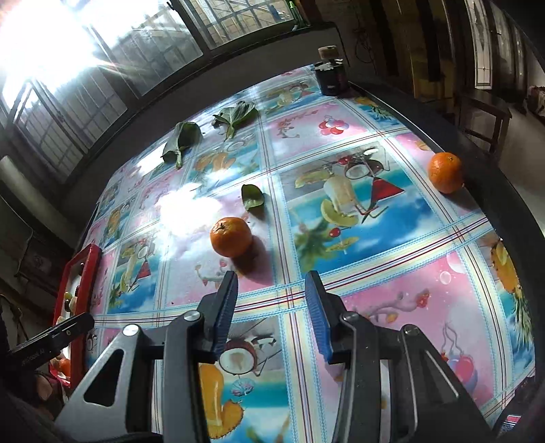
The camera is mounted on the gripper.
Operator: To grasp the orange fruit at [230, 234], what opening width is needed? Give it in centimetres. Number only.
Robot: 3.6
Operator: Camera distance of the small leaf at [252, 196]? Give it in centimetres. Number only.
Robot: 22.7
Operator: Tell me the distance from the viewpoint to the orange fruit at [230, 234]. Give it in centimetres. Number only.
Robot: 17.2
